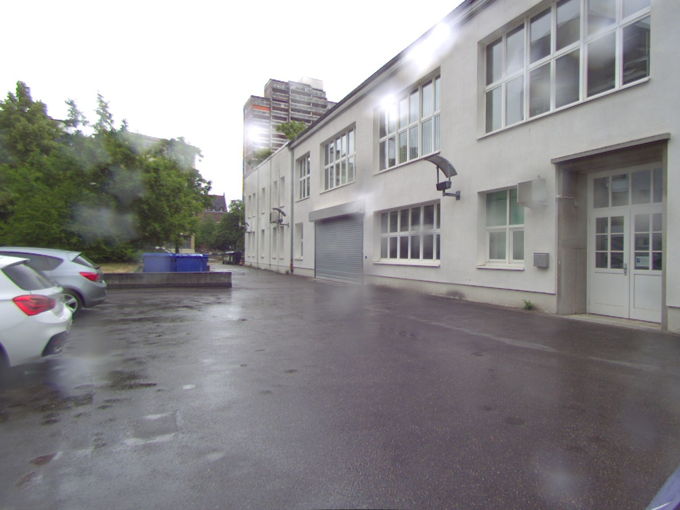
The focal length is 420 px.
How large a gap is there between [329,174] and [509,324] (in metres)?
18.6

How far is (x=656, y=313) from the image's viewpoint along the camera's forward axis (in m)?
8.43

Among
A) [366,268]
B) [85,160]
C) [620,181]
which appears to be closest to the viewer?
[620,181]

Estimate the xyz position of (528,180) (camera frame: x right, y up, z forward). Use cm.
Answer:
(452, 171, 990)

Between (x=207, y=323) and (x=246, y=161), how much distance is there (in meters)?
43.8

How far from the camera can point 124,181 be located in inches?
860

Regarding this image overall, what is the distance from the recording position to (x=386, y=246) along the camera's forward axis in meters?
19.2

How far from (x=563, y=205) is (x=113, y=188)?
21466 mm

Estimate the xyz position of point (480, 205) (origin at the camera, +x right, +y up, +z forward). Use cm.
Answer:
(411, 141, 1213)

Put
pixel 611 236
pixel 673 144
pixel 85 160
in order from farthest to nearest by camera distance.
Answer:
pixel 85 160 → pixel 611 236 → pixel 673 144

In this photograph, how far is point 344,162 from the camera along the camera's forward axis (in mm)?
22131

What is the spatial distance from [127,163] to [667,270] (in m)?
23.6

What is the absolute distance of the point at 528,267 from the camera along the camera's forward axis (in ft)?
34.1

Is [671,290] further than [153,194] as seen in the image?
No

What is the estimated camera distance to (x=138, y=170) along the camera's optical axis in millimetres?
22112

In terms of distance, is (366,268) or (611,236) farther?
(366,268)

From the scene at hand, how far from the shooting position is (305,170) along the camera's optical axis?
27.0 m

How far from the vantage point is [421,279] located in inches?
584

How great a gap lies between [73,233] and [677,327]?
77.6ft

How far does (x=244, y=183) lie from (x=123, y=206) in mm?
21330

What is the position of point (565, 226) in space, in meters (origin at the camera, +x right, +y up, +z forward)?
(5.25, 0.63, 9.57)

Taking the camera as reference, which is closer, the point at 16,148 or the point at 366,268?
the point at 366,268

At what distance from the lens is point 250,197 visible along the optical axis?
138ft
